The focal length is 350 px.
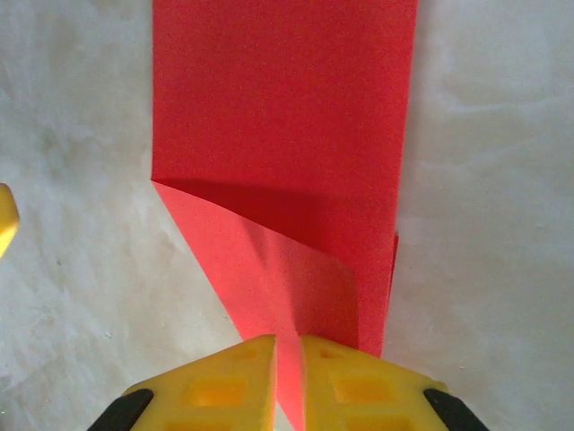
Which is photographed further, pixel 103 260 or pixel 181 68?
pixel 103 260

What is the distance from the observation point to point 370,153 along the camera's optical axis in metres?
0.093

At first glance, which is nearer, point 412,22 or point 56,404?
point 412,22

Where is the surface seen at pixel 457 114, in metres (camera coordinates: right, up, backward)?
(0.040, 0.025, -0.083)

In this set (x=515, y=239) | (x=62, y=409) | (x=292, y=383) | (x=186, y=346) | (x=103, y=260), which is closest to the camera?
(x=515, y=239)

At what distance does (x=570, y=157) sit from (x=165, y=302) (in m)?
0.145

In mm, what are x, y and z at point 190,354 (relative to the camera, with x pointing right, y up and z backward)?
(-40, -56, -147)

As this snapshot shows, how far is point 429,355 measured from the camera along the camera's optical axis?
0.093 m

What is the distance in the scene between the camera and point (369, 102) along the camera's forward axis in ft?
0.298

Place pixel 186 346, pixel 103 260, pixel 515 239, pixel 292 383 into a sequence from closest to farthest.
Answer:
pixel 515 239 → pixel 292 383 → pixel 186 346 → pixel 103 260

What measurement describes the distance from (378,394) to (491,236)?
4.4 centimetres

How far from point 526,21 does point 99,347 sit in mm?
221

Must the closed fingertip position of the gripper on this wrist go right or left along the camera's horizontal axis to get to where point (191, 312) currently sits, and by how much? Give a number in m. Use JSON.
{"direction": "left", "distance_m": 0.040}

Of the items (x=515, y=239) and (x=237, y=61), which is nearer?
(x=515, y=239)

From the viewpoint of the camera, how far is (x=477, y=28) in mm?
79

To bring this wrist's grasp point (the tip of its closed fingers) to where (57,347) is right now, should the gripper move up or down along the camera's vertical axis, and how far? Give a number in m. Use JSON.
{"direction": "down", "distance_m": 0.044}

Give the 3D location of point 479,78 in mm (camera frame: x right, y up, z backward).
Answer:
(44, 32, -79)

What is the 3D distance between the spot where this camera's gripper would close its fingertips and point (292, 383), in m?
0.023

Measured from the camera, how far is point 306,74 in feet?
0.326

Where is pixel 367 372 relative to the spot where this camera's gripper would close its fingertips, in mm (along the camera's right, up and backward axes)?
(15, 5, 23)

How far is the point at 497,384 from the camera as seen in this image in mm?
85

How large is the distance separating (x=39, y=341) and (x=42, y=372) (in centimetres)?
2.2

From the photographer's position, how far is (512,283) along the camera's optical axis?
0.265 ft

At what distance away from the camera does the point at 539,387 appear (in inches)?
3.15

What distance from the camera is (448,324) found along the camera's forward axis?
8.9 centimetres

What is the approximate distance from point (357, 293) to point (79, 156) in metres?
0.157

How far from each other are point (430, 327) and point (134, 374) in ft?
0.483
